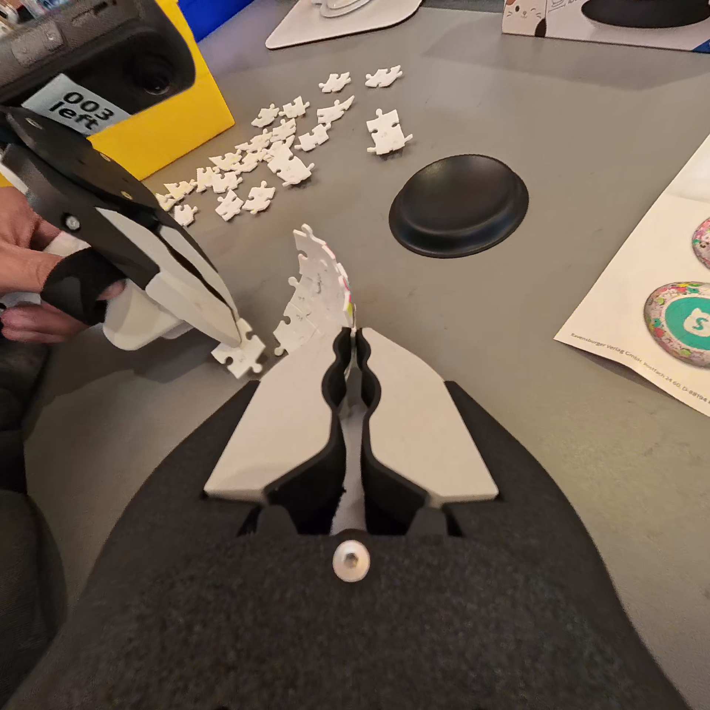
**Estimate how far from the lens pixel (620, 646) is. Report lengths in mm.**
44 mm

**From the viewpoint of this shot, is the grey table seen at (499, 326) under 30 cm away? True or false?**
true

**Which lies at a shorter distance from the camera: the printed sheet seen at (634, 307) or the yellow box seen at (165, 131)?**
the printed sheet

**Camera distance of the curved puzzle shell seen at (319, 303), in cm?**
17.8 cm

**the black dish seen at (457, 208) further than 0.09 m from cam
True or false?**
true

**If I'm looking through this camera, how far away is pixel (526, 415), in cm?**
14.4 cm

